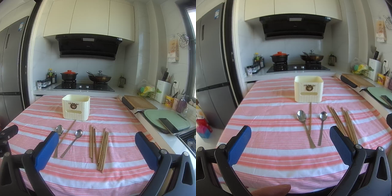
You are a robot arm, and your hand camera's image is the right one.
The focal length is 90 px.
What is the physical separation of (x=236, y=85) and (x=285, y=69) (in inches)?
23.39

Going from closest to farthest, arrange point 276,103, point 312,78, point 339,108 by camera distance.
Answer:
point 339,108 < point 276,103 < point 312,78

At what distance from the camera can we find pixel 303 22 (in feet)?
3.088

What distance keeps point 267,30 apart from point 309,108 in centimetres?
119.5

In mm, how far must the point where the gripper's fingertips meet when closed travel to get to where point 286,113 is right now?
329

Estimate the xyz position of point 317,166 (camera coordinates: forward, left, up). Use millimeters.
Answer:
(217, -72, -203)

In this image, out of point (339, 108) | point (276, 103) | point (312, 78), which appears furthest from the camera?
point (312, 78)

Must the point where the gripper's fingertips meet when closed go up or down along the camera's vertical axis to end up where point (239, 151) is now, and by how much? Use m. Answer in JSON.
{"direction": "down", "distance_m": 0.017}

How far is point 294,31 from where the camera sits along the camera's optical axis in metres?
1.066

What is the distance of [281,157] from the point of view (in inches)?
9.82

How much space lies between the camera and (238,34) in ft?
2.167

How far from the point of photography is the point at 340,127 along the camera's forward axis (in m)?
0.350

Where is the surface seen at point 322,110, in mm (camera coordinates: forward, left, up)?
(468, -149, -63)

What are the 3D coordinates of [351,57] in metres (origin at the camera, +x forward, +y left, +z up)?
(0.940, -0.737, 0.516)

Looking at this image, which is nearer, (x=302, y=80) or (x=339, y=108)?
(x=339, y=108)

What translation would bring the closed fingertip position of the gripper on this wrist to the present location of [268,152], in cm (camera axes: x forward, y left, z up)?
(13.6, 7.9, -14.5)

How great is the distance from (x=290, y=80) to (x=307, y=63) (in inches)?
17.26

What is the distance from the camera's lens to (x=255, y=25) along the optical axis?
3.316 feet

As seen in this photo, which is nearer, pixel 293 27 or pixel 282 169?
pixel 282 169

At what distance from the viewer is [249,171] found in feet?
0.626

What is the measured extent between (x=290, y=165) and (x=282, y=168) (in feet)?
0.093

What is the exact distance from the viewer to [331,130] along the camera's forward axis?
10.5 cm

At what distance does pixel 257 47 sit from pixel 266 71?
57.3 centimetres

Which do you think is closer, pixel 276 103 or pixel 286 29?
pixel 276 103

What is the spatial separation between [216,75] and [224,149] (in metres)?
1.135

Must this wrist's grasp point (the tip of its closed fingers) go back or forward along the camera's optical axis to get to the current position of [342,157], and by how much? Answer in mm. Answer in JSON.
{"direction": "back", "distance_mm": 61}

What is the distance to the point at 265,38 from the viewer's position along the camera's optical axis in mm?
1116
